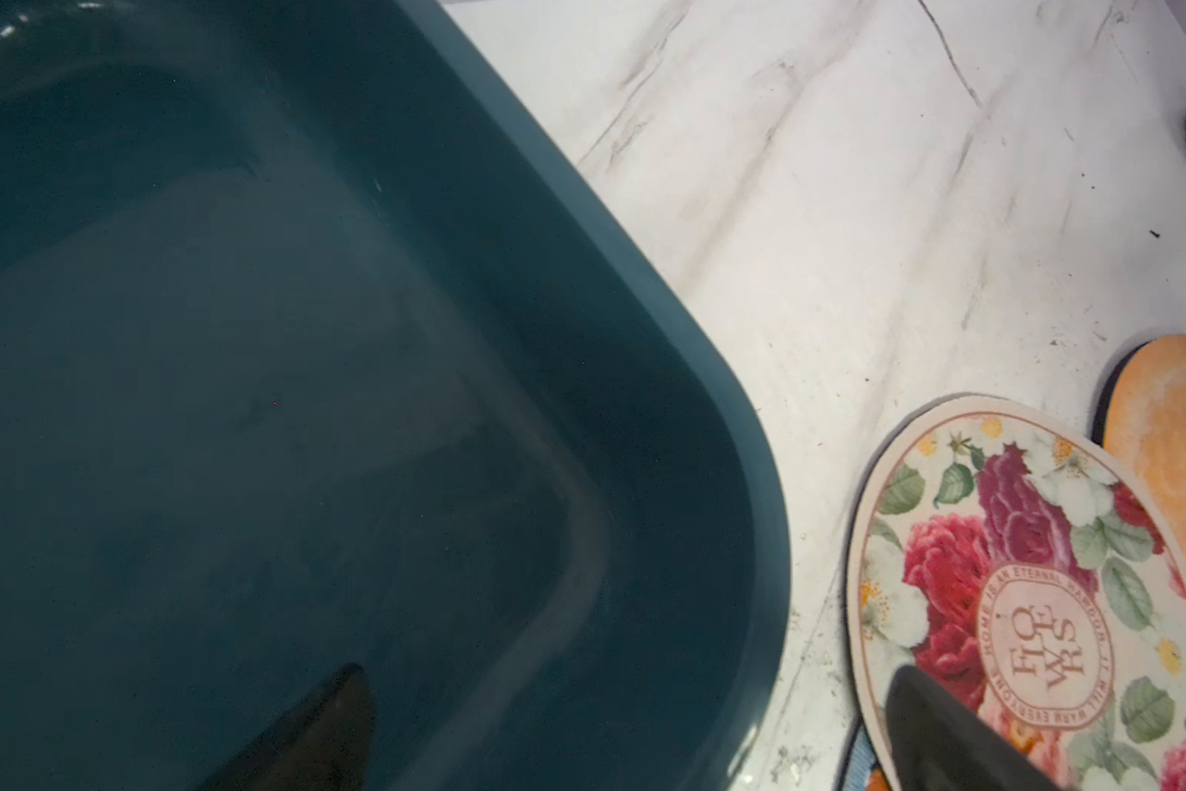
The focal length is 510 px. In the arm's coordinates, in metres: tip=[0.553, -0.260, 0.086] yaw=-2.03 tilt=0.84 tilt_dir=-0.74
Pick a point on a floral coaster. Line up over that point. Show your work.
Floral coaster: at (1020, 586)
Spot straight below the gripper: (588, 663)
Offset right in the picture ~ 0.174 m
Offset up in the picture ~ 0.018 m
Picture right, in the arm's axes = (cos(yaw), sin(yaw)) = (cos(-2.03), sin(-2.03)) = (-0.443, -0.896)
Picture up, in the arm's axes = (-sin(yaw), cos(yaw)) = (0.896, -0.443)
Move = offset right * picture right + offset up * picture up = 0.174 * (-0.443, -0.896) + 0.018 * (0.896, -0.443) = (-0.061, -0.164) m
Goal = tip + move = (0.553, -0.260) + (-0.061, -0.164) = (0.492, -0.424) m
Length of the move = sqrt((-0.061)**2 + (-0.164)**2) = 0.175 m
Lined up before the move (within 0.02 m)? 0.175 >= 0.02, so no
